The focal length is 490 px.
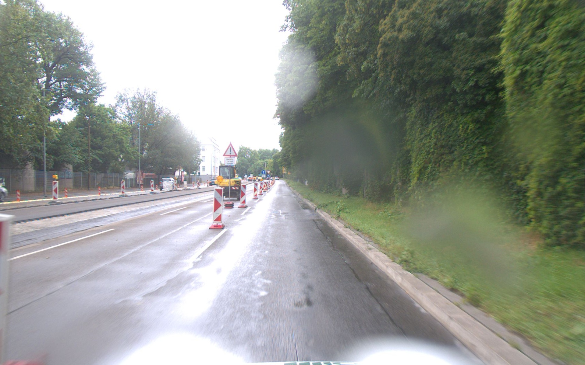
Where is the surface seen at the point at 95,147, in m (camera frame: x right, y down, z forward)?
(-30.08, -4.64, 73.49)

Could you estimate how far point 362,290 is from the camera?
706cm

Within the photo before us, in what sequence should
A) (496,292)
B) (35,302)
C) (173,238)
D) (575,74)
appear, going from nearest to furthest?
1. (35,302)
2. (496,292)
3. (575,74)
4. (173,238)

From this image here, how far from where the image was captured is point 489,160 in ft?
43.6

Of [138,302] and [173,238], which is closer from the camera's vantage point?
[138,302]

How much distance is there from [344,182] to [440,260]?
1108 inches

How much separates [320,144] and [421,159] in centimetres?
4234

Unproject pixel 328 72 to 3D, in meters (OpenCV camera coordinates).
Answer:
(1.55, -5.06, 24.33)

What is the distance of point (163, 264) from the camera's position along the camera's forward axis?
904 cm

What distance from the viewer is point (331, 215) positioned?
761 inches

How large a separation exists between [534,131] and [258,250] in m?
6.03

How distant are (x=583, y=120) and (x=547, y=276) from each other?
9.27 feet

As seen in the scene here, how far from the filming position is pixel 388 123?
19.3 m

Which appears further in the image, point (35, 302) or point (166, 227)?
point (166, 227)

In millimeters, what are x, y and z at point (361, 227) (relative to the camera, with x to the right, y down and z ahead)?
(1809, 1284, 13918)

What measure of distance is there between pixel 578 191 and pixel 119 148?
2937 inches

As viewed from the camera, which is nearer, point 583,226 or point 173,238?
point 583,226

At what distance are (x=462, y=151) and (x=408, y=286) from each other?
7.78m

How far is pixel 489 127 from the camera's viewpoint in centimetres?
1324

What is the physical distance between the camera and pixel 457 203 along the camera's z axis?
563 inches

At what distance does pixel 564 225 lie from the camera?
7959 mm

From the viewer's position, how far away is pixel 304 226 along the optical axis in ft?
54.5

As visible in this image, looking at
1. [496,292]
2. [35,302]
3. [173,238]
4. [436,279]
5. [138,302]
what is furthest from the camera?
[173,238]
